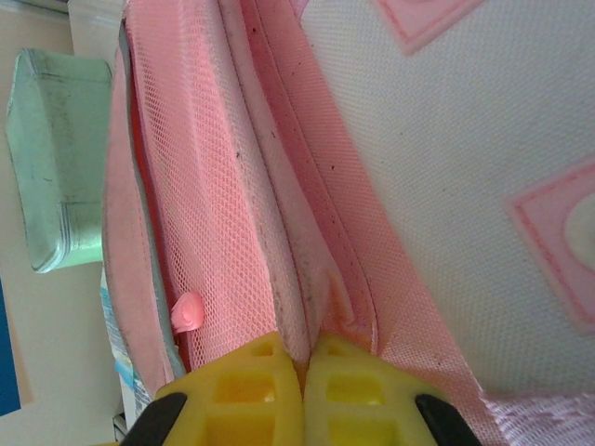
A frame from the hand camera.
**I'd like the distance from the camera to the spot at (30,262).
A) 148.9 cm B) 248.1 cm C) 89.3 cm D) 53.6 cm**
D

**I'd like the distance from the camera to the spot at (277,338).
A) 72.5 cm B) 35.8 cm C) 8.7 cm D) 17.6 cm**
C

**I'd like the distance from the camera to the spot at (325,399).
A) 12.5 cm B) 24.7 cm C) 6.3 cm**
C

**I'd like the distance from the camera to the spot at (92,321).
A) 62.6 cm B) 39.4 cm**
A

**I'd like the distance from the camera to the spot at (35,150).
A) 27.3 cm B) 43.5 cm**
B

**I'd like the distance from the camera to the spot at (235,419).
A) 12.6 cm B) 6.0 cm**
B

